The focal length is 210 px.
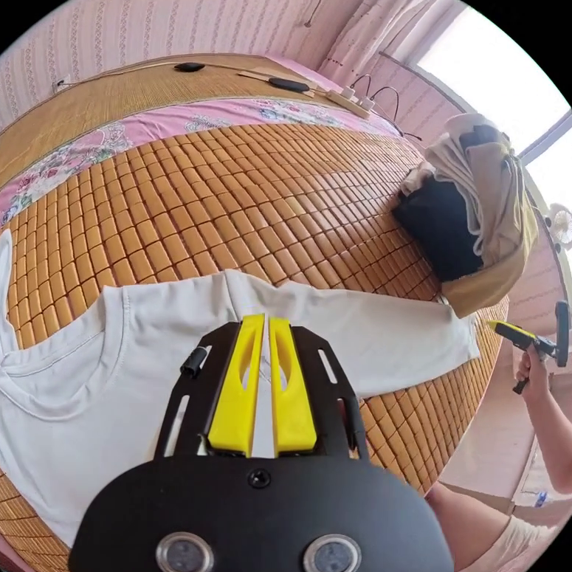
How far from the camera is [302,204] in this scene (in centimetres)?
35.7

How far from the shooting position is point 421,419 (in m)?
0.28

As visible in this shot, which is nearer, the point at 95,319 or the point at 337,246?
the point at 95,319

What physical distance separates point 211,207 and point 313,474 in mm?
328

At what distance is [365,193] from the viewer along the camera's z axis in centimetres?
44.8

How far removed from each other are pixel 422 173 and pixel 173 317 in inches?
22.85

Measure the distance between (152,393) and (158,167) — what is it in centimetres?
36.0

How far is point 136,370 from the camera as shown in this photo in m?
0.18

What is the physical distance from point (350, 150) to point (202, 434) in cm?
67.5

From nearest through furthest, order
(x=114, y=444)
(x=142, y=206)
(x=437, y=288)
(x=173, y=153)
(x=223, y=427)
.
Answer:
(x=223, y=427), (x=114, y=444), (x=142, y=206), (x=173, y=153), (x=437, y=288)

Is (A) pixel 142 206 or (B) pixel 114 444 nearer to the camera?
(B) pixel 114 444

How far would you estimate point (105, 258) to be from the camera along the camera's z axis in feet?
0.70

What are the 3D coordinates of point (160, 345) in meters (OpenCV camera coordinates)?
(-0.138, 0.062, 0.197)

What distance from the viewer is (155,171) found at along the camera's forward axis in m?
0.29

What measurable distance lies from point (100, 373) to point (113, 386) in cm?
2.1

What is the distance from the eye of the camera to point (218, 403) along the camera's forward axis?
0.212ft

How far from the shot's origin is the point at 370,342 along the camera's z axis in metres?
0.29

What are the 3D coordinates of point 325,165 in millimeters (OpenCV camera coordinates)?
(92, -277, 438)

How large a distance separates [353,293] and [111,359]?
0.34m

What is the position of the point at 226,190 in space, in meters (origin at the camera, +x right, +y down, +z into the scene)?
(-0.093, -0.158, 0.317)

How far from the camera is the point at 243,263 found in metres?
0.28

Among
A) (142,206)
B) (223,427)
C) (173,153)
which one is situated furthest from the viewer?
(173,153)

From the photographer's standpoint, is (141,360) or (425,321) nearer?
(141,360)
